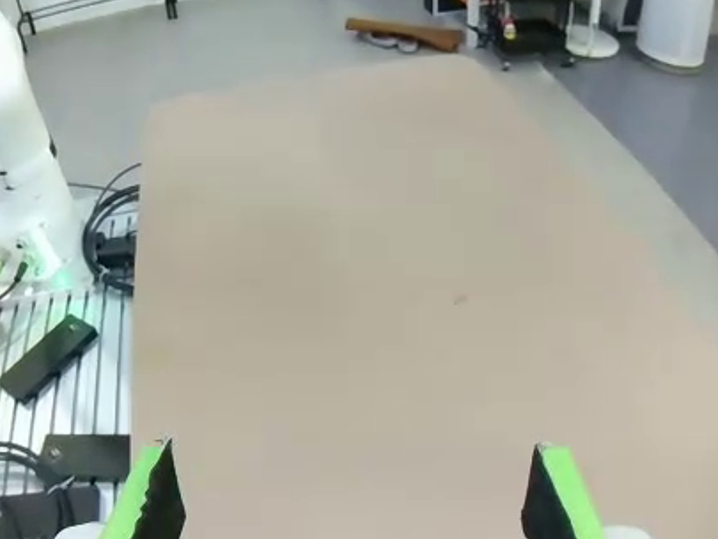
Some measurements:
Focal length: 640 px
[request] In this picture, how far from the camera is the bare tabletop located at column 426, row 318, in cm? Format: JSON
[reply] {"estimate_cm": 66.5}
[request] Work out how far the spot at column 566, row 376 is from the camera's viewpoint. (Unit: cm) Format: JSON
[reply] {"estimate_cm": 60.2}
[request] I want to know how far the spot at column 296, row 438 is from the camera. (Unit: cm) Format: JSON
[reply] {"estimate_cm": 56.3}
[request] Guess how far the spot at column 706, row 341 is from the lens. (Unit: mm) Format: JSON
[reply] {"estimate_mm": 623}
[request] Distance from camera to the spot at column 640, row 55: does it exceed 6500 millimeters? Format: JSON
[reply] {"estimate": false}
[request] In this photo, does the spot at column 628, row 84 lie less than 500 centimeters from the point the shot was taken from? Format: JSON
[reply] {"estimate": true}
